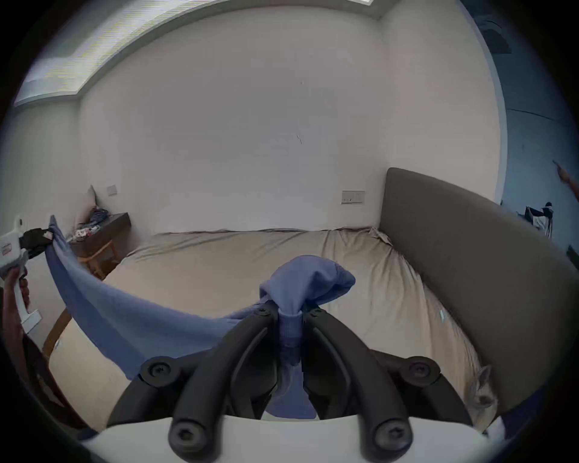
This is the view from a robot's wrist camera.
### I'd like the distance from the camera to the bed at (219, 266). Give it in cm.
approximately 88.5 cm

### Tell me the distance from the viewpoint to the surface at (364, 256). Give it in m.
approximately 0.949 m

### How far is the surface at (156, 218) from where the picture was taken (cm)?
approximately 120.4 cm

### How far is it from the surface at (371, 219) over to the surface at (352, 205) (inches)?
approximately 8.5 in

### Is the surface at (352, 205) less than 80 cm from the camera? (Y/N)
N

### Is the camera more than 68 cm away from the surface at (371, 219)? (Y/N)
Y

